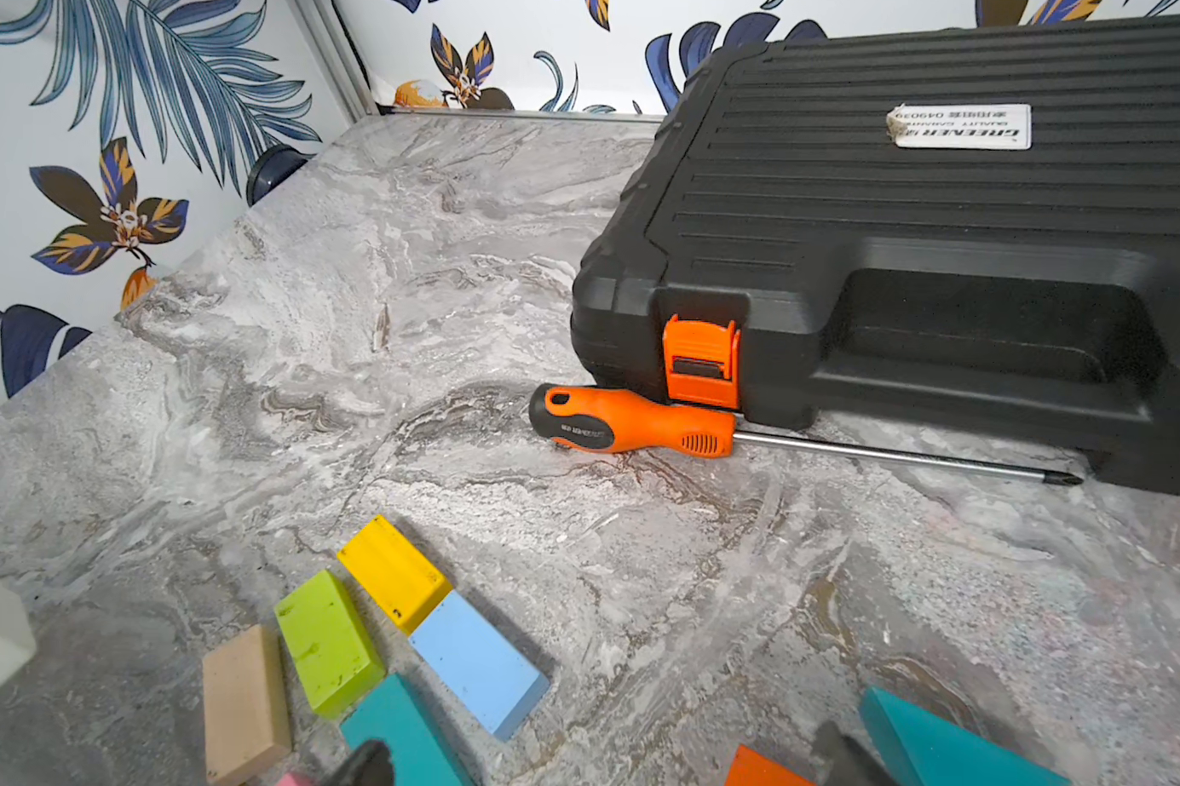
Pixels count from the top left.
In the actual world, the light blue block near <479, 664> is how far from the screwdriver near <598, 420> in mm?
121 mm
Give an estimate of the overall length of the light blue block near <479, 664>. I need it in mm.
63 mm
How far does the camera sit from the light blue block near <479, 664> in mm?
243 mm
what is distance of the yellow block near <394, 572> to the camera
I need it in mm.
280 mm
